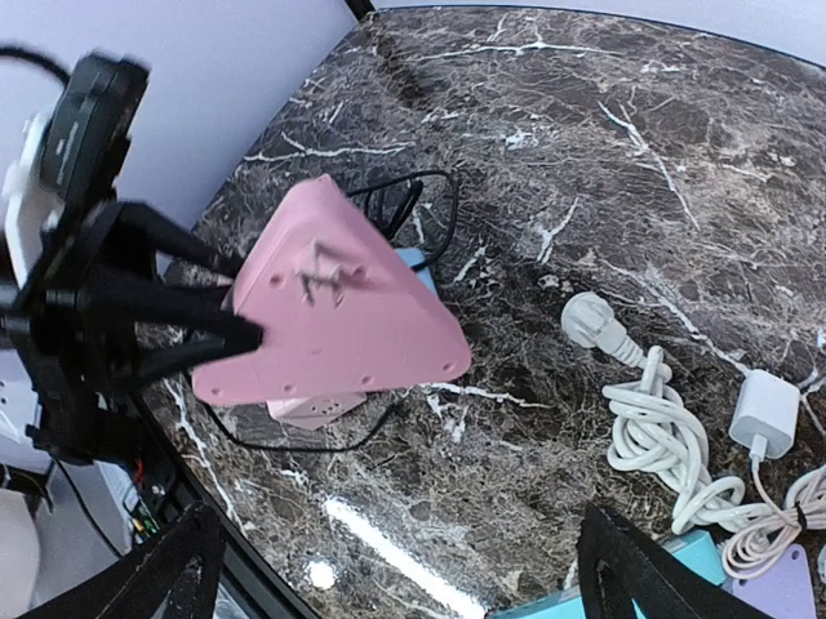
Q: From the camera's view, can you rule out the small pink adapter at pixel [351, 321] being to the right of the plug at pixel [764, 424]?
A: yes
Q: If the plug at pixel [764, 424] and the small pink adapter at pixel [351, 321] traded places, would the plug at pixel [764, 424] end up to the right or left of the small pink adapter at pixel [351, 321]?
A: left
Q: Which of the plug at pixel [764, 424] or the small pink adapter at pixel [351, 321] has the larger y coordinate if y increases downward in the image?
A: the plug
Q: If you crop this photo from the top edge downward, is the plug at pixel [764, 424] the last of the two to be cut away, compared with the small pink adapter at pixel [351, 321]?
A: yes
